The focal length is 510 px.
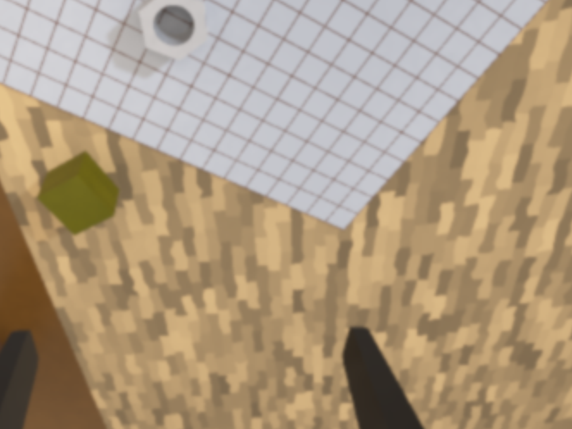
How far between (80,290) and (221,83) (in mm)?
242

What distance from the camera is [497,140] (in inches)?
16.18

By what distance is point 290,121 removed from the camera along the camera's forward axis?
372 mm

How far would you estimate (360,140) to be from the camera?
391 mm

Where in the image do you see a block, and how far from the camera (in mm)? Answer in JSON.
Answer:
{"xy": [80, 193], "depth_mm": 347}

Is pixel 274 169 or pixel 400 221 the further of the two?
pixel 400 221

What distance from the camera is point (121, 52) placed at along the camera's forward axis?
0.319 metres

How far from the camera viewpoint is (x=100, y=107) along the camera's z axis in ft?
1.120

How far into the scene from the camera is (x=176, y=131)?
363 millimetres

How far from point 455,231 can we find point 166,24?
29.9 centimetres

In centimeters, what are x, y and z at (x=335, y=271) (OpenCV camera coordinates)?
(4.2, 5.1, 47.9)

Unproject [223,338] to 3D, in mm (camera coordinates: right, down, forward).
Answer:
(-65, 125, 520)

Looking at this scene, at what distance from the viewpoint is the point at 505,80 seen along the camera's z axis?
379 millimetres

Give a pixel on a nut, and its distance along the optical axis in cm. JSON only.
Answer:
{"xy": [169, 40], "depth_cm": 30.8}

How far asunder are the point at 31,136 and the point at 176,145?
107 mm

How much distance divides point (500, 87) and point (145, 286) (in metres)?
0.328

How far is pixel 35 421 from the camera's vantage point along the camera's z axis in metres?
1.721
